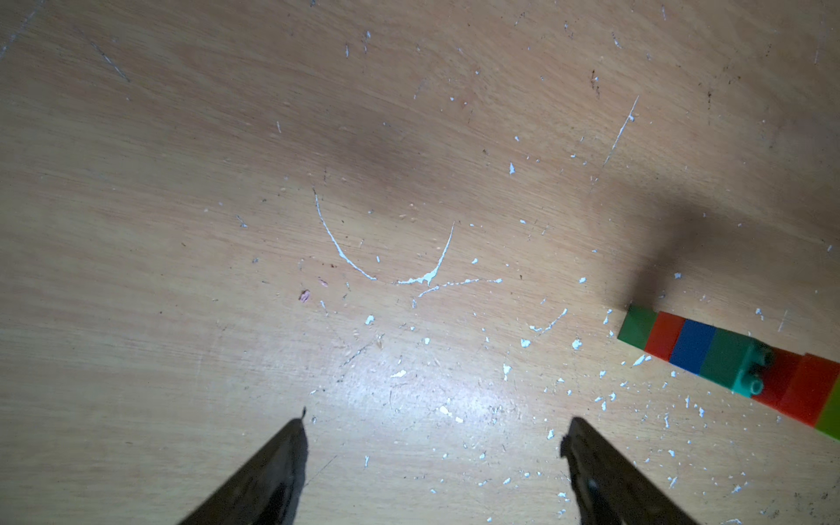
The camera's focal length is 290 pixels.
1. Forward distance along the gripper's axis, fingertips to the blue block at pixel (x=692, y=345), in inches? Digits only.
3.6
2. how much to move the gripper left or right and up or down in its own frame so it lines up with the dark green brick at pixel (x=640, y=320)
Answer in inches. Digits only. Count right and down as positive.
[7.3, 2.6]
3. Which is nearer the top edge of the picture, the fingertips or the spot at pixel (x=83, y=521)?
the fingertips
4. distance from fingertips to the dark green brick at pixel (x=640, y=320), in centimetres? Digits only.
24.3
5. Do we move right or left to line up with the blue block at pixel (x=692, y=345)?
right
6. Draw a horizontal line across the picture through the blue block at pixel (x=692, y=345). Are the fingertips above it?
no
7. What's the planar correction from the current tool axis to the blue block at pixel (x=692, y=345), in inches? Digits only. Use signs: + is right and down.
[7.0, 1.8]
